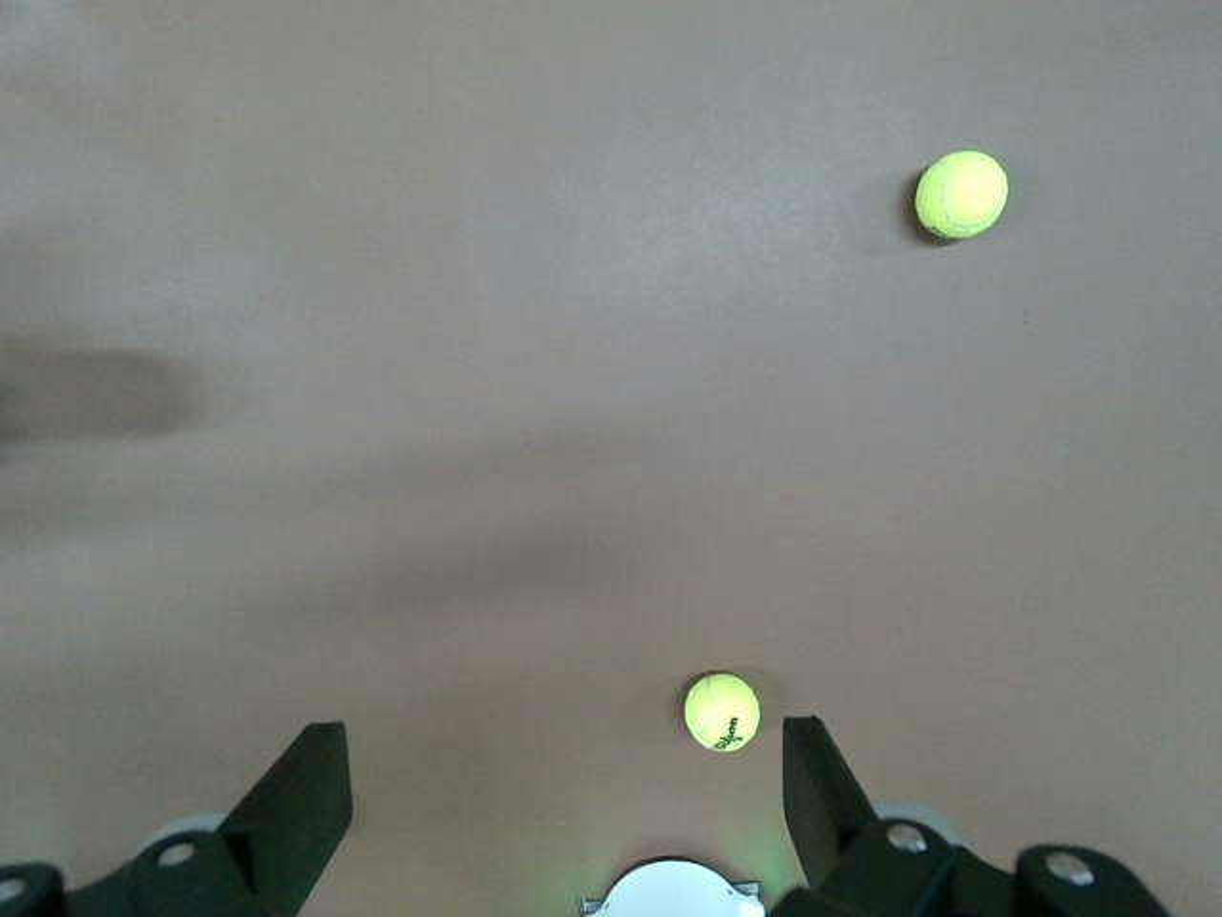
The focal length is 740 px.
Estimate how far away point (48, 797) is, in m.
0.743
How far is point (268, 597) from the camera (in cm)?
69.6
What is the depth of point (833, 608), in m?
0.688
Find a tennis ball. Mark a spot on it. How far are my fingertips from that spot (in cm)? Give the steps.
Where the fingertips would meet: at (567, 730), depth ~ 16.4 cm
Tennis ball: at (961, 190), depth ~ 56.1 cm
Ahead = object depth - fingertip depth = 56.1 - 16.4 = 39.7 cm
Right of the fingertips ~ 27.5 cm
Down from the fingertips ~ -26.7 cm
Distance = sqrt(ahead**2 + right**2 + down**2) = sqrt(39.7**2 + 27.5**2 + (-26.7)**2) = 55.2 cm
